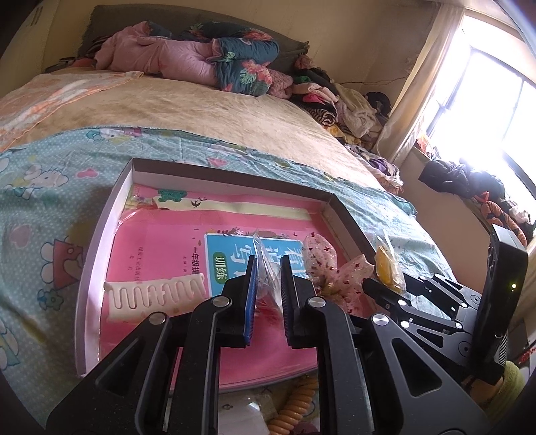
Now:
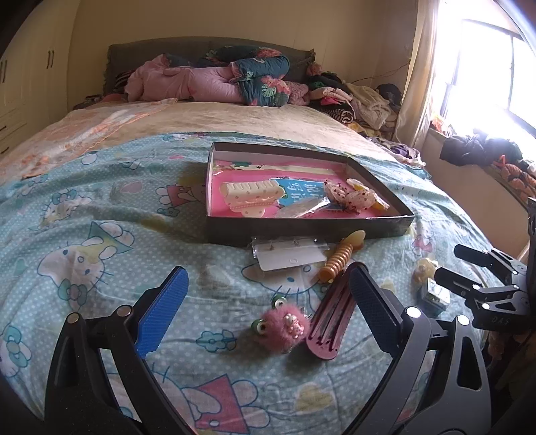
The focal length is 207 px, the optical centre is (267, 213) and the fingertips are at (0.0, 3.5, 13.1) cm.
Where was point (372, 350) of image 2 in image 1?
out of view
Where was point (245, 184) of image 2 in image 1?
[142, 294]
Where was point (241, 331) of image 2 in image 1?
out of view
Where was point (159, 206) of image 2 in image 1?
[40, 286]
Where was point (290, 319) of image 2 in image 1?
out of view
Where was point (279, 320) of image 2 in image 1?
out of view
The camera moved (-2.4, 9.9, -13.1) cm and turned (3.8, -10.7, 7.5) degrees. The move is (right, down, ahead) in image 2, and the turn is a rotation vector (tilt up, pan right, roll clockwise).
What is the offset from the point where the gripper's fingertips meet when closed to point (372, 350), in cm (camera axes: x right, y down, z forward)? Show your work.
Match in image 1: out of view, so can't triangulate
Estimated depth ≈ 13.5 cm
Right of the camera ≈ 9.2 cm
Down from the camera ≈ 12.1 cm
From the fingertips = (right, down, depth) - fingertips = (9.2, 12.1, 13.5) - (0.0, 3.5, 13.1) = (9.2, 8.6, 0.4) cm
If I closed now, would that point be between the fingertips? no
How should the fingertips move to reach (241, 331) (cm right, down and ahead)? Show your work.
Match in image 1: out of view, so can't triangulate
Estimated depth ≈ 13.8 cm
Right of the camera ≈ -2.0 cm
Down from the camera ≈ 9.0 cm
From the fingertips = (right, down, depth) - fingertips = (-2.0, 9.0, 13.8) - (0.0, 3.5, 13.1) = (-2.0, 5.5, 0.7) cm
If I closed now, would that point be between the fingertips? no
